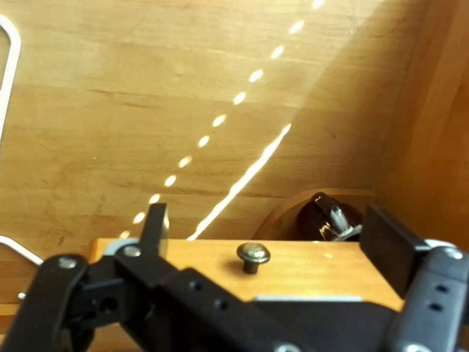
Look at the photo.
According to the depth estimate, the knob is 22.9 centimetres from the camera.
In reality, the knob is 1.7 centimetres wide.
